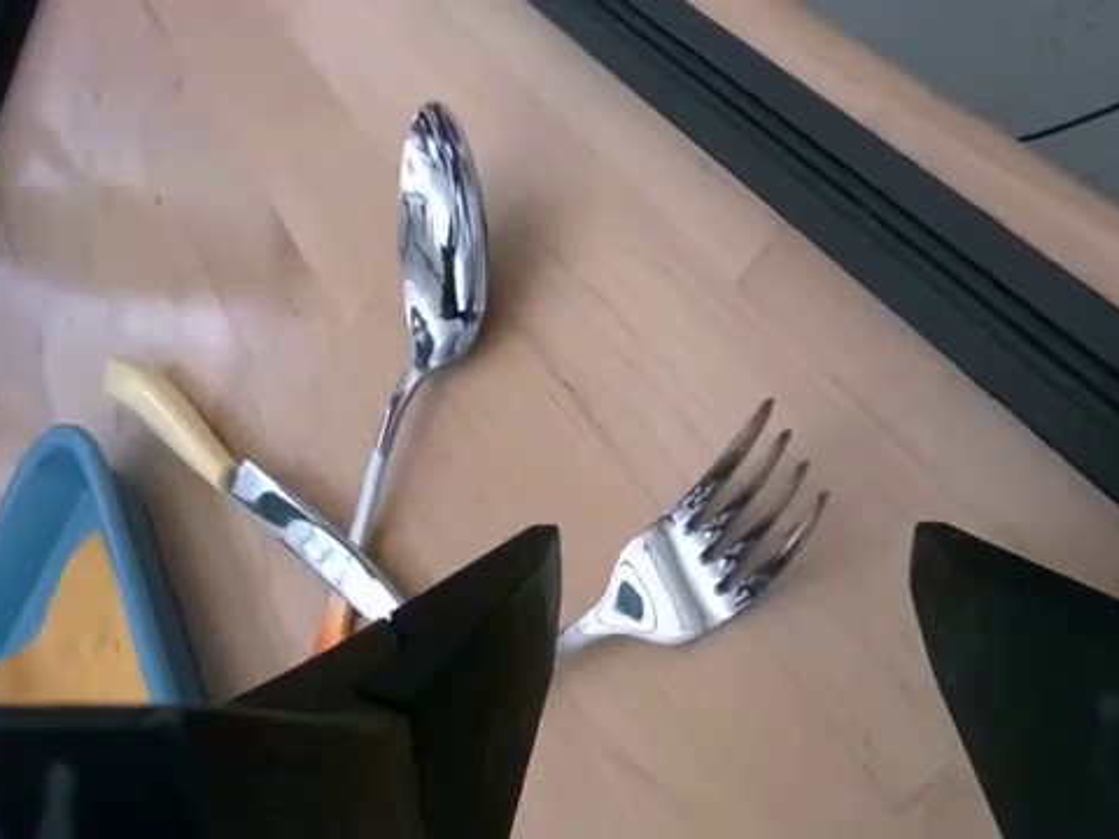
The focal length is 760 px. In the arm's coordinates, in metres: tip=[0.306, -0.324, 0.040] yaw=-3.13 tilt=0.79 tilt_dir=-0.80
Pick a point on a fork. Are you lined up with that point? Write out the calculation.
Fork: at (714, 548)
Going straight down, the gripper lands at: (831, 553)
Error right in the image: about -0.024 m
Error up in the image: about 0.000 m
Image right, in the arm's axes = (cos(yaw), sin(yaw)) = (cos(-3.13), sin(-3.13)) = (-1.000, -0.012)
Image up, in the arm's axes = (-sin(yaw), cos(yaw)) = (0.012, -1.000)
Move = error right * image right + error up * image up = -0.024 * (-1.000, -0.012) + 0.000 * (0.012, -1.000) = (0.024, 0.000) m
Goal = tip + move = (0.306, -0.324) + (0.024, 0.000) = (0.330, -0.324) m
Length of the move = sqrt(0.024^2 + 0.000^2) = 0.024 m
Lined up (within 0.02 m)? 0.024 >= 0.02, so no
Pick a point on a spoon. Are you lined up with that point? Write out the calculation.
Spoon: at (437, 199)
Going straight down, the gripper lands at: (831, 553)
Error right in the image: about -0.084 m
Error up in the image: about 0.083 m
Image right, in the arm's axes = (cos(yaw), sin(yaw)) = (cos(-3.13), sin(-3.13)) = (-1.000, -0.012)
Image up, in the arm's axes = (-sin(yaw), cos(yaw)) = (0.012, -1.000)
Move = error right * image right + error up * image up = -0.084 * (-1.000, -0.012) + 0.083 * (0.012, -1.000) = (0.085, -0.082) m
Goal = tip + move = (0.306, -0.324) + (0.085, -0.082) = (0.391, -0.406) m
Length of the move = sqrt(0.085^2 + (-0.082)^2) = 0.118 m
Lined up (within 0.02 m)? 0.118 >= 0.02, so no
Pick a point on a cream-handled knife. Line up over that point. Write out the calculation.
Cream-handled knife: at (206, 443)
Going straight down, the gripper lands at: (831, 553)
Error right in the image: about -0.230 m
Error up in the image: about 0.039 m
Image right, in the arm's axes = (cos(yaw), sin(yaw)) = (cos(-3.13), sin(-3.13)) = (-1.000, -0.012)
Image up, in the arm's axes = (-sin(yaw), cos(yaw)) = (0.012, -1.000)
Move = error right * image right + error up * image up = -0.230 * (-1.000, -0.012) + 0.039 * (0.012, -1.000) = (0.230, -0.036) m
Goal = tip + move = (0.306, -0.324) + (0.230, -0.036) = (0.536, -0.360) m
Length of the move = sqrt(0.230^2 + (-0.036)^2) = 0.233 m
Already lined up (within 0.02 m)? 0.233 >= 0.02, so no
